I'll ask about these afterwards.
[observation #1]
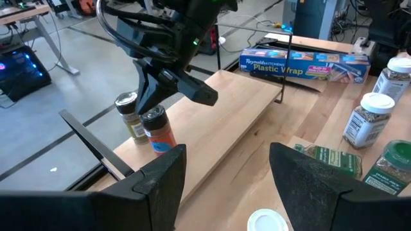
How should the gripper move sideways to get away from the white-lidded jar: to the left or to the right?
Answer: left
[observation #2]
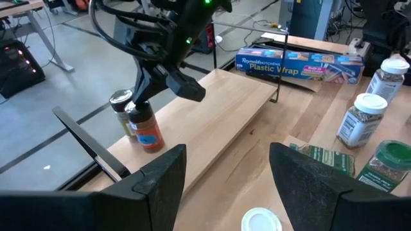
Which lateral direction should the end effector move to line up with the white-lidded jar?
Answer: right
